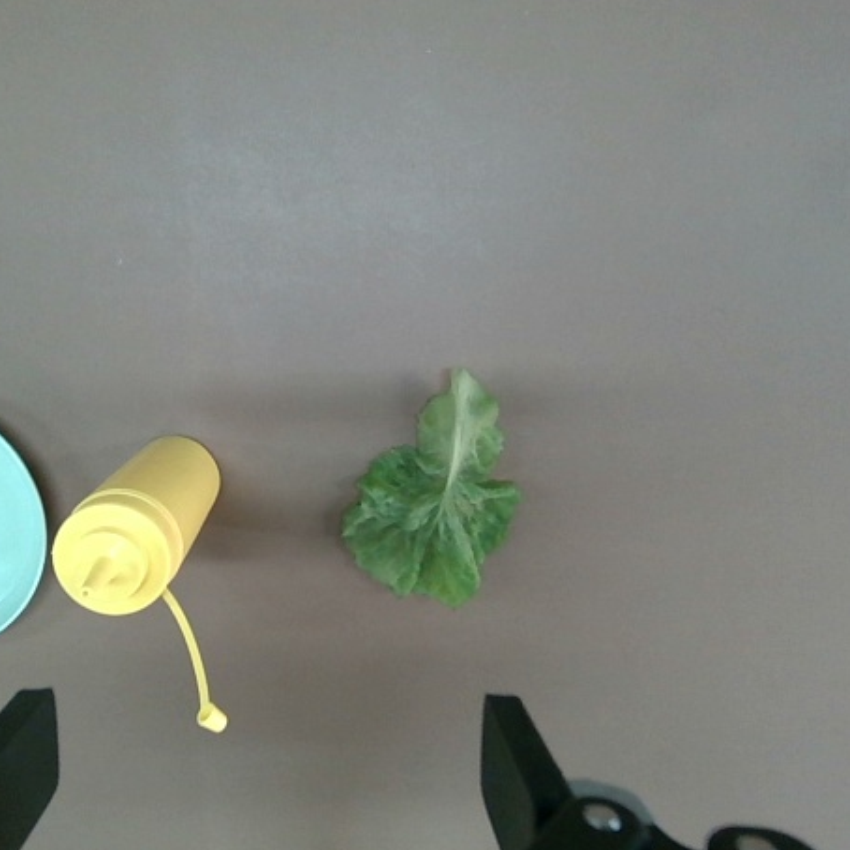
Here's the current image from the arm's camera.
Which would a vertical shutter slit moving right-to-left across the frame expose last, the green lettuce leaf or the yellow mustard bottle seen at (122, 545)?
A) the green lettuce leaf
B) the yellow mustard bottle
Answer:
B)
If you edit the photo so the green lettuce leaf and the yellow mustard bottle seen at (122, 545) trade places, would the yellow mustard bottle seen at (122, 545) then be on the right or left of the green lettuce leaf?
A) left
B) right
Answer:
B)
